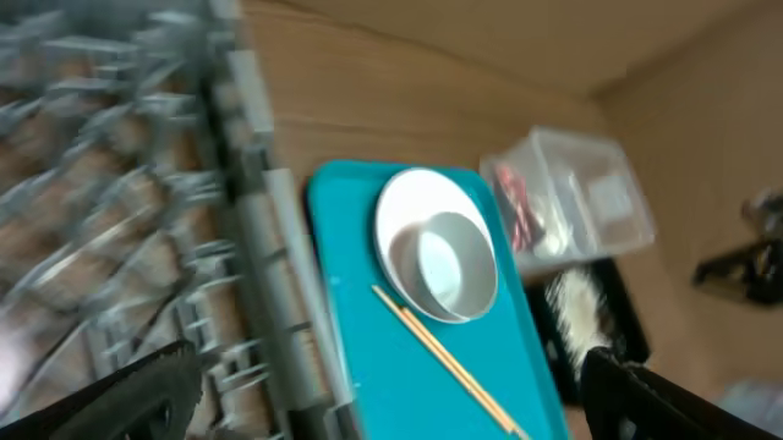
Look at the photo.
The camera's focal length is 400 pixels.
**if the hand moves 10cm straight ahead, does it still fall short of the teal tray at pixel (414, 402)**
Yes

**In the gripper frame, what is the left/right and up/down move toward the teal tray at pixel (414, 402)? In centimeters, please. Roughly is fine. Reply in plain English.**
The sideways and vertical offset from the gripper's axis to the teal tray at pixel (414, 402) is 2cm to the right and 26cm down.

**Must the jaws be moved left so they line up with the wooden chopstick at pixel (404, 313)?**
No

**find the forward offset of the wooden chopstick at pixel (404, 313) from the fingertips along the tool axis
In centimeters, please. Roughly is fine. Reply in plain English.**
The approach-axis offset between the TCP and the wooden chopstick at pixel (404, 313) is 26cm.

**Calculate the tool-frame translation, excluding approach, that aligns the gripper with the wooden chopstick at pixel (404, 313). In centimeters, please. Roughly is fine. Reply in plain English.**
The sideways and vertical offset from the gripper's axis to the wooden chopstick at pixel (404, 313) is 1cm to the right and 20cm down.

